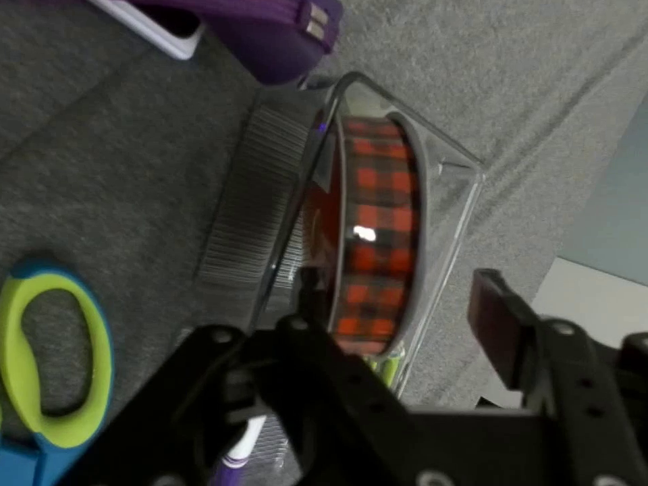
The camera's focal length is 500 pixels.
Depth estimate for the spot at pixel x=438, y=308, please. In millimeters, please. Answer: 391mm
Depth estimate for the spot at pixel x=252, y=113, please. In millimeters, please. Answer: 216mm
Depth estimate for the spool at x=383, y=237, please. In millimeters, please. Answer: 152mm
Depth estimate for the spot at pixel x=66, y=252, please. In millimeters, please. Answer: 179mm
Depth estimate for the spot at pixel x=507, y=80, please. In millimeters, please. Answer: 358mm
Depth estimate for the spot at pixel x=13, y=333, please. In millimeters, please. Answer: 168mm
